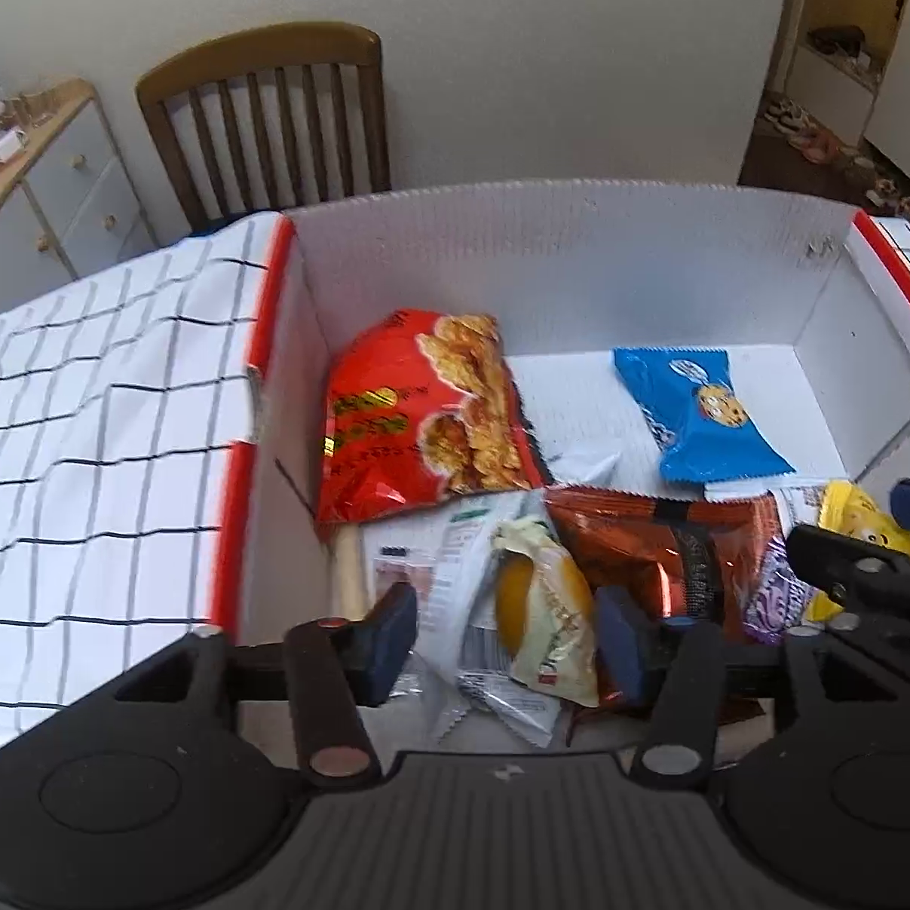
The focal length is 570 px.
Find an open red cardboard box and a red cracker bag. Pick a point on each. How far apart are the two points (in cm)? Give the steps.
Open red cardboard box: pixel (574, 258), depth ≈ 25.4 cm
Red cracker bag: pixel (422, 409), depth ≈ 21.7 cm
Difference in the image plane ≈ 9.9 cm
Depth difference = 25.4 - 21.7 = 3.7 cm
Total distance = sqrt(difference in the image plane^2 + depth difference^2) = sqrt(9.9^2 + 3.7^2) = 10.6 cm
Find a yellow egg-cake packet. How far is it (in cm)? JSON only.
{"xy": [551, 622], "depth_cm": 17.7}
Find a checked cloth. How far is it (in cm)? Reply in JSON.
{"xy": [61, 426], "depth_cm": 28.2}
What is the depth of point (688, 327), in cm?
29.9
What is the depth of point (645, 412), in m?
0.285
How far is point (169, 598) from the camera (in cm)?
23.3
